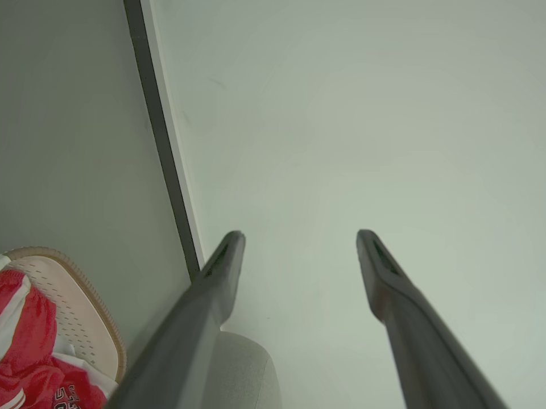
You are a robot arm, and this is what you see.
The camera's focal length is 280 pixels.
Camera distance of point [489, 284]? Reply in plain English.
73.9 cm, roughly.
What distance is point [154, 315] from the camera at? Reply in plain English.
76.3 cm, roughly.
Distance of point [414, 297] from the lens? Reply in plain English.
7.2 cm, roughly.
